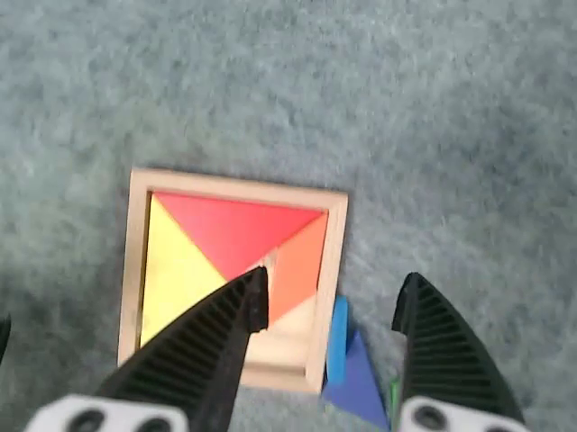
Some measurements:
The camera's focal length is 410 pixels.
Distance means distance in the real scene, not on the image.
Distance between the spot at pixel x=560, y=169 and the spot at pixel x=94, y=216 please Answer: around 26.8 cm
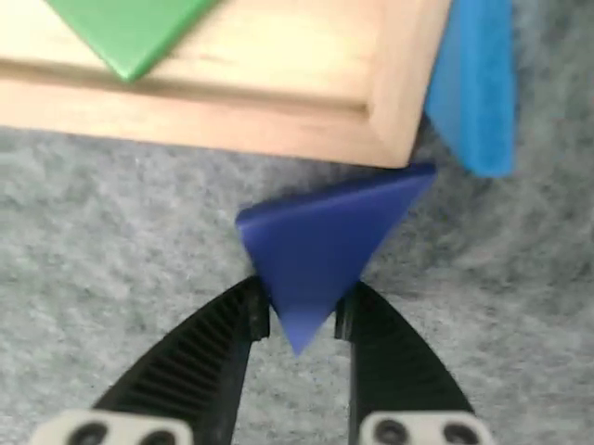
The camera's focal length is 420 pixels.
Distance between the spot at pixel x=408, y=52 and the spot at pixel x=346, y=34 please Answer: around 1.3 cm
